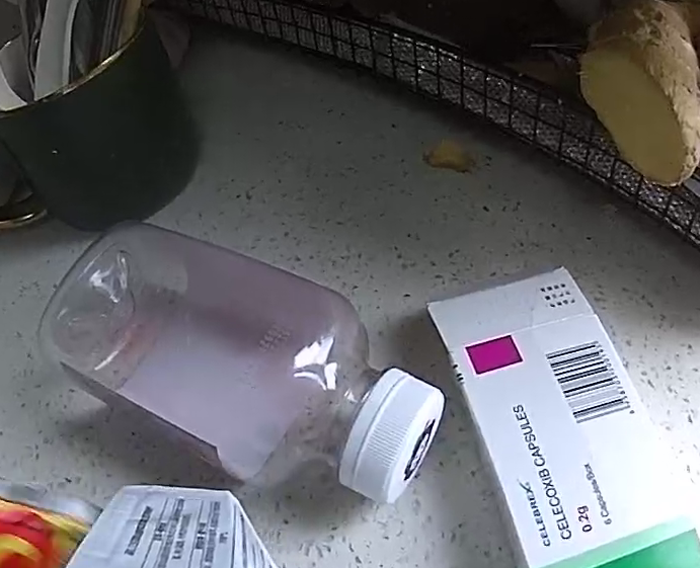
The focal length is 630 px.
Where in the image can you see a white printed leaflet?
(184, 542)

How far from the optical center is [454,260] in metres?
0.258

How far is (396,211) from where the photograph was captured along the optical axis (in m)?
0.276

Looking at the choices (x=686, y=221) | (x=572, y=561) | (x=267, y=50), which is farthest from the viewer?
(x=267, y=50)

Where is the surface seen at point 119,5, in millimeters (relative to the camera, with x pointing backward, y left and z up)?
(-244, 94, 131)

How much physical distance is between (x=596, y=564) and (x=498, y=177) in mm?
180

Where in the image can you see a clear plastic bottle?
(225, 380)

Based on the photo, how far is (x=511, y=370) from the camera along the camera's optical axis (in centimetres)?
19.8

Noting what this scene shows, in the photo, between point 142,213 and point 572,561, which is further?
point 142,213

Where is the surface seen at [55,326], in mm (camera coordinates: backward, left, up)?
(-203, 104, -11)

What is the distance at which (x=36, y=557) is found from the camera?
166 mm

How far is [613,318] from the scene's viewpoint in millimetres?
235

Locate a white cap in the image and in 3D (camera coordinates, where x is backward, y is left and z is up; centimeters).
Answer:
(392, 435), at (-16.8, -1.2, -4.2)

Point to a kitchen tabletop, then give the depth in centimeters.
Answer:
[357, 197], 28.4 centimeters

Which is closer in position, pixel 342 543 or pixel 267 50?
pixel 342 543

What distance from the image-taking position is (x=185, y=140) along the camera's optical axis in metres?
0.291

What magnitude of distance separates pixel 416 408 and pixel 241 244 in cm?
13.4

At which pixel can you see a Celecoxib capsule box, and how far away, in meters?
(579, 461), 0.176 meters

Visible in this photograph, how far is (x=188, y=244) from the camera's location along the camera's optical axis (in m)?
0.215

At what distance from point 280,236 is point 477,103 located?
0.359 feet

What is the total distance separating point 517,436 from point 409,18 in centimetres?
19.9

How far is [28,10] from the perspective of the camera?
0.250 meters
